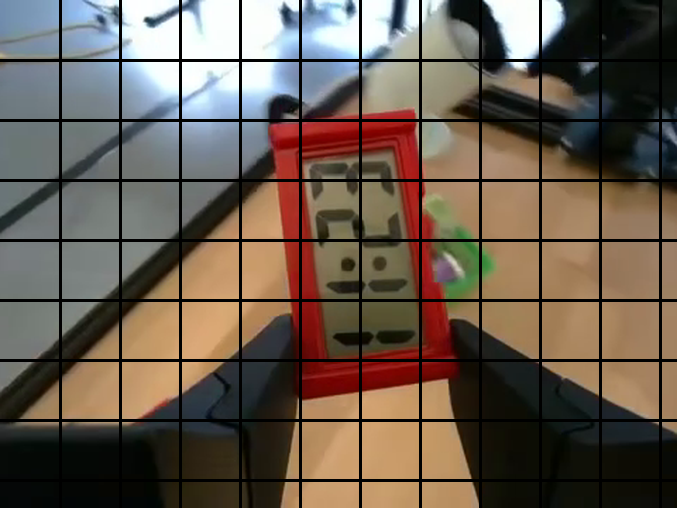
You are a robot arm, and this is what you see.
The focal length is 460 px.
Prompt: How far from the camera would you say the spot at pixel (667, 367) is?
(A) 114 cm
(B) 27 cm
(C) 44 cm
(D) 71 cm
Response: C

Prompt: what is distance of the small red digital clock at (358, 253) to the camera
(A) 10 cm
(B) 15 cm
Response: A

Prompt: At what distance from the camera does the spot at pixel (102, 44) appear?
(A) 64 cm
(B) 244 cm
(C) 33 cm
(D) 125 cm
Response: B

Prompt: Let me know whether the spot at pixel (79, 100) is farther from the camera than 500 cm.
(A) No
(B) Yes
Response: A

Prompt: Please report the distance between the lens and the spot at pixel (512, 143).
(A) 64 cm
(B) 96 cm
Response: A

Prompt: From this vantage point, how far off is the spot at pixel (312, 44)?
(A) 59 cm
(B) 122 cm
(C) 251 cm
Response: C

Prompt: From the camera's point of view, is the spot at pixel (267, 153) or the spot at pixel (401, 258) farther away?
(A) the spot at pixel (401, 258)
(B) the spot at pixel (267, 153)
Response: B

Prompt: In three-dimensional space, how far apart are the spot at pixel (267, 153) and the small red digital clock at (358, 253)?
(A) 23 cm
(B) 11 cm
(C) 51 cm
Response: C

